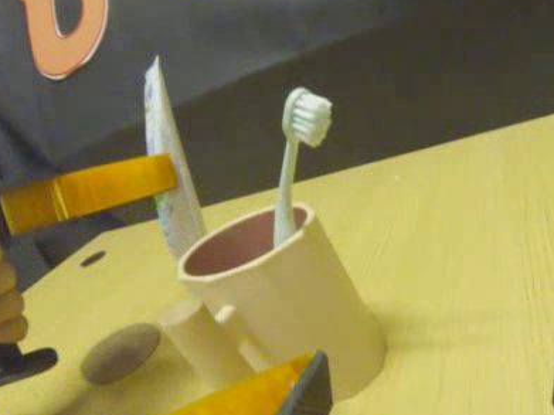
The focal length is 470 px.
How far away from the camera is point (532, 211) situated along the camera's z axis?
0.306 metres

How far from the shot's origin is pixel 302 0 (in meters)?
0.533

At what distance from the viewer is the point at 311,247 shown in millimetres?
209

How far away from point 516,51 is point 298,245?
0.435m

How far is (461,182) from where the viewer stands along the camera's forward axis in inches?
16.66

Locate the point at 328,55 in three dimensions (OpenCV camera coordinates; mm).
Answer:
(58, -221, 555)

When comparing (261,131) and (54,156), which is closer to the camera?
(261,131)

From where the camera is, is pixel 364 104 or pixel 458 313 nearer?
pixel 458 313

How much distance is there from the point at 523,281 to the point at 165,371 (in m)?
0.269

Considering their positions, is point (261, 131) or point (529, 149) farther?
point (261, 131)

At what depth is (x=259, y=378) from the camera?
138mm

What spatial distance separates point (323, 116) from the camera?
0.580 ft

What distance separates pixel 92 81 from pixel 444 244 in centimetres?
69.0

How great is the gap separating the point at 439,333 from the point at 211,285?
0.131 m

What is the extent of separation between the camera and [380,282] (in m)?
0.320

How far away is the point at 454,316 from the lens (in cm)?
24.4

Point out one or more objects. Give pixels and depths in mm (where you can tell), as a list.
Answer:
- round brown coaster (121, 351): 386 mm
- cup (285, 295): 201 mm
- toothbrush (299, 119): 183 mm
- tube (163, 118)

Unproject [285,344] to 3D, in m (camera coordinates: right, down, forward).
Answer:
(0.000, 0.073, 0.208)
